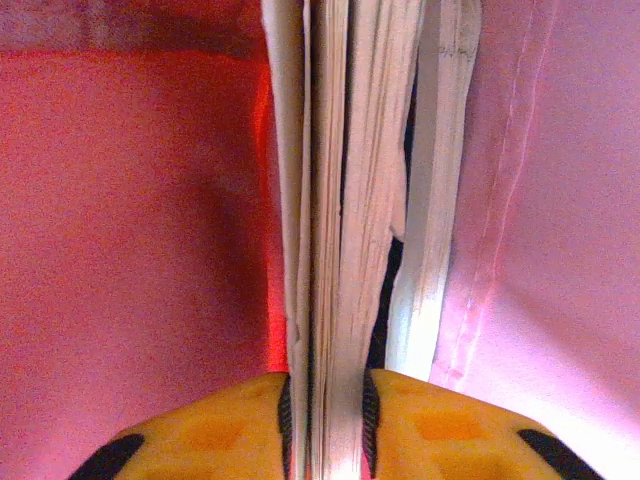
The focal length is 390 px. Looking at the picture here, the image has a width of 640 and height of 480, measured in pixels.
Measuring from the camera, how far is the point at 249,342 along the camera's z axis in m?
0.123

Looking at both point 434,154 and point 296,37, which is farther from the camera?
point 434,154

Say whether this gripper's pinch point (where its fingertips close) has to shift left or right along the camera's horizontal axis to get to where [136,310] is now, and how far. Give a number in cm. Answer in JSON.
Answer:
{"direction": "left", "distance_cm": 5.3}

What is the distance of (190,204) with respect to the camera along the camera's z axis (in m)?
0.109

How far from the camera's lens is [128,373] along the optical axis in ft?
0.360

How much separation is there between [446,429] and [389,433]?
1.1 centimetres

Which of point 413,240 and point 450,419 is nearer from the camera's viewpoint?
point 450,419

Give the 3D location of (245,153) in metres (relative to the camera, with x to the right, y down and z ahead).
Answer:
(-0.022, -0.025, 0.112)

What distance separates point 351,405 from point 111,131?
89 millimetres

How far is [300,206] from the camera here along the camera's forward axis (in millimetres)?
78

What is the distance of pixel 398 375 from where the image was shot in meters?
0.085

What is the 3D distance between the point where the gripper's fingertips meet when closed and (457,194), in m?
0.059

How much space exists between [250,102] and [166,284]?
2.23 inches

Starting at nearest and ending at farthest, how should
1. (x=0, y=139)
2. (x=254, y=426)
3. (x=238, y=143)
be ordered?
(x=254, y=426), (x=0, y=139), (x=238, y=143)

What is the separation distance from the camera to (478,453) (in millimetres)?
58

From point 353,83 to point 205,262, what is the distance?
2.70 inches

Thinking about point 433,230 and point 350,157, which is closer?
point 350,157

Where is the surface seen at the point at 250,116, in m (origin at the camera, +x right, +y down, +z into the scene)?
(-0.021, -0.035, 0.111)

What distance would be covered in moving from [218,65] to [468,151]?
0.230 feet

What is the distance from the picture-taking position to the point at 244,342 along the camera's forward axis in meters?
0.122

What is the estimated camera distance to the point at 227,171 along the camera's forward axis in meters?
0.112

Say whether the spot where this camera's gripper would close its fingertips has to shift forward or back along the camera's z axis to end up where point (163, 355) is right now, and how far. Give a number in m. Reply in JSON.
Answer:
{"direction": "forward", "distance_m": 0.019}

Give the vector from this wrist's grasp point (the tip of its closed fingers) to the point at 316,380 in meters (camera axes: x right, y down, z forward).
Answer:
(-0.003, -0.004, -0.006)

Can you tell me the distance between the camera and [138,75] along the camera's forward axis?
0.098m

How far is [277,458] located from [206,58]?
9.6cm

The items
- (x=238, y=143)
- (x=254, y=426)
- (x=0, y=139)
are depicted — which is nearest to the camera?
(x=254, y=426)

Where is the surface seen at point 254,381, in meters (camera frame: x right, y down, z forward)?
(-0.015, 0.030, 0.083)
